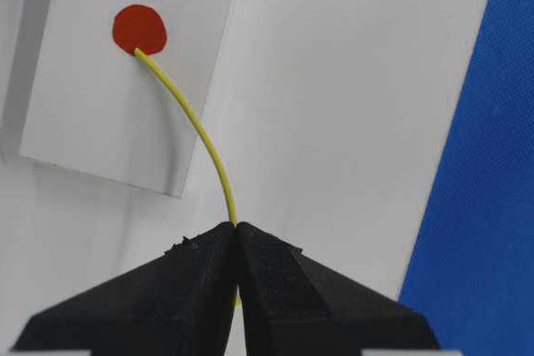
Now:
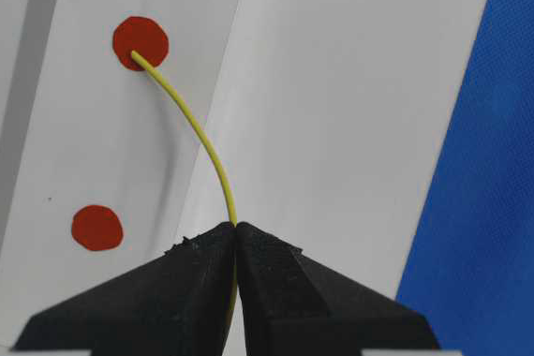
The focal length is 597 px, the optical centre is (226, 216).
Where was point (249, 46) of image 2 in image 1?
out of view
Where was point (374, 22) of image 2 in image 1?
out of view
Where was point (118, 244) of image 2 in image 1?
[161, 50]
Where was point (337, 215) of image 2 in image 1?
[385, 42]
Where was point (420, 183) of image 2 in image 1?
[471, 8]
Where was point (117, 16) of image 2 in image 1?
out of view
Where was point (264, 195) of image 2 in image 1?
[309, 17]
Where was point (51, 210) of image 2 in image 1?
[92, 11]
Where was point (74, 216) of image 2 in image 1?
[115, 18]
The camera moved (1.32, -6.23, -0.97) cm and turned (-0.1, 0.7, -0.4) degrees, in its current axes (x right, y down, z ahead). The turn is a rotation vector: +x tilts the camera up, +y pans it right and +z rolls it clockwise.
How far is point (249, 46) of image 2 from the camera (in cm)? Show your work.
In image 1: out of view, so can't triangulate
Depth ~ 20.7 cm
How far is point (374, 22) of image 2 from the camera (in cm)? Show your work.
In image 1: out of view, so can't triangulate
Depth ~ 20.9 cm
